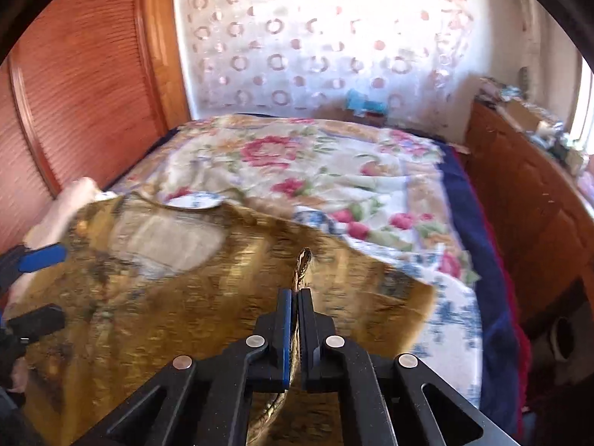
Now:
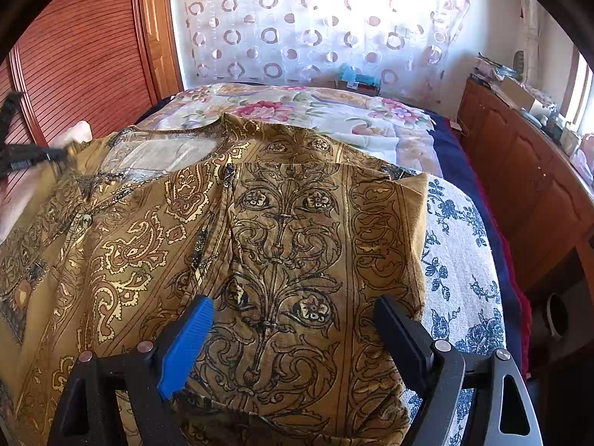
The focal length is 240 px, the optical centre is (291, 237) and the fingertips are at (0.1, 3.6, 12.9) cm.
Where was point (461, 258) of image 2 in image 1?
[448, 367]
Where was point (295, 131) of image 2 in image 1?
[299, 230]
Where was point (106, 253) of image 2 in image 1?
[132, 361]
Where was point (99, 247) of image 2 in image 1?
[124, 352]
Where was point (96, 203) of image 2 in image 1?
[111, 299]
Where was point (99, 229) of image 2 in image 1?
[120, 331]
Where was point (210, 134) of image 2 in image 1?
[214, 217]
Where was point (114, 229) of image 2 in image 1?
[134, 333]
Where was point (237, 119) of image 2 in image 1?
[239, 209]
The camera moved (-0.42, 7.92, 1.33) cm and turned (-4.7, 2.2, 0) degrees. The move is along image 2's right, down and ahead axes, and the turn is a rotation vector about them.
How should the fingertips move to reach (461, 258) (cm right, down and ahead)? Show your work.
Match in image 1: (448, 367)
Lens distortion: too large to triangulate
Depth ≈ 14.6 cm
Right of the camera ≈ 12.8 cm
Down from the camera ≈ 1.6 cm
From the fingertips = (right, down, depth) - fingertips = (12.8, 1.6, 14.6) - (0.1, 3.6, 12.9) = (12.7, -2.0, 1.7) cm
If I closed now, would that point be between the fingertips? no
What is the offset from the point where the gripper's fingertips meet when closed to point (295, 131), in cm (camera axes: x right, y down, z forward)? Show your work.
Match in image 1: (299, 230)
Lens distortion: too large to triangulate
Depth ≈ 21.9 cm
Right of the camera ≈ 0.4 cm
Down from the camera ≈ -10.4 cm
From the fingertips = (right, down, depth) - fingertips = (0.4, -10.4, 21.9) - (0.1, 3.6, 12.9) = (0.3, -14.0, 9.0) cm
If I closed now, would that point be between the fingertips? no
